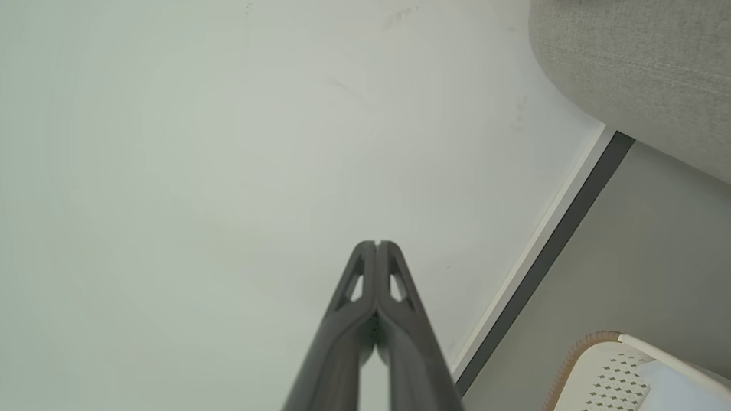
the point at (533, 168) z-depth: 61.3 centimetres
the point at (335, 115) to the seat @ (703, 62) dist: 43.2 centimetres
closest to lens, the point at (659, 336) or the seat @ (703, 62): the seat @ (703, 62)
the point at (709, 111) or the point at (283, 340) farther away: the point at (283, 340)
the point at (488, 272) or the point at (335, 115) in front: the point at (335, 115)
camera-to-point at (151, 176) distance: 57.0 centimetres
